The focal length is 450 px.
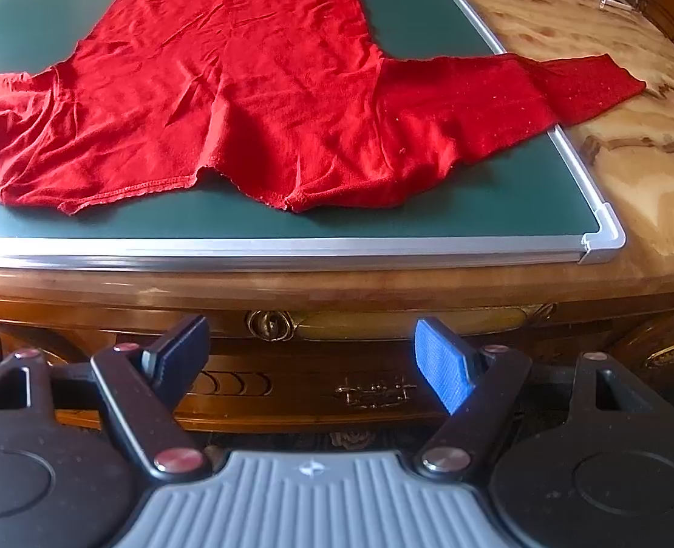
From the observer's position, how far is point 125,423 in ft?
0.216

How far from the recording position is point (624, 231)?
1.116 feet

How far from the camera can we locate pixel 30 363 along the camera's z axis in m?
0.078

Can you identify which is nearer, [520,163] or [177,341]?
[177,341]

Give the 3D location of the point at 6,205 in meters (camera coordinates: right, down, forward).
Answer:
(-0.248, -0.044, 0.272)

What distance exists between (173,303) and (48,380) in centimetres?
21.8

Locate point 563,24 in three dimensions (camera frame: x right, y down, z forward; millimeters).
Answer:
(382, -397, 597)

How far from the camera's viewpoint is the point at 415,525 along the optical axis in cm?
4.9

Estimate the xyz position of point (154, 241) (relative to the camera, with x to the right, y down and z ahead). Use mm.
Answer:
(-115, -19, 271)

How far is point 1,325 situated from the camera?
1.117ft

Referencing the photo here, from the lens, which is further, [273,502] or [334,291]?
[334,291]

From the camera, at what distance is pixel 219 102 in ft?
1.128

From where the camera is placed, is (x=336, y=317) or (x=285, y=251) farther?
(x=336, y=317)

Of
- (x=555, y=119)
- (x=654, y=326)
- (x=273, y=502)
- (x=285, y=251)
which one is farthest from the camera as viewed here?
(x=654, y=326)

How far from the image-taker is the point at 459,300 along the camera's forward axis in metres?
0.311

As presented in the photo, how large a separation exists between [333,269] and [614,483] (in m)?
0.244

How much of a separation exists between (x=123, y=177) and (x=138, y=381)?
262 millimetres

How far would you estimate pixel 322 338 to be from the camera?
348mm

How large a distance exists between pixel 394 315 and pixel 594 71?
464mm

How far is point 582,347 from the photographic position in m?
0.459

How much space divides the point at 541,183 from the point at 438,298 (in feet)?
0.452

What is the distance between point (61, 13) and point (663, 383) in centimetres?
117.0

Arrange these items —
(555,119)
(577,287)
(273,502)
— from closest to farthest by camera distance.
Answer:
(273,502), (577,287), (555,119)
